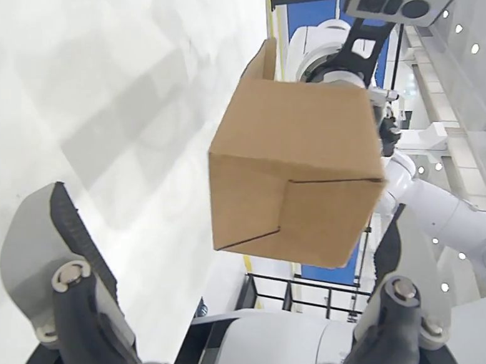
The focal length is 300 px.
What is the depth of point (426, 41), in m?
6.113
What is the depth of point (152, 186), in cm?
28.2
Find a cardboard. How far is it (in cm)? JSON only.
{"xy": [295, 167], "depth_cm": 13.3}
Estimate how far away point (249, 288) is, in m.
2.670
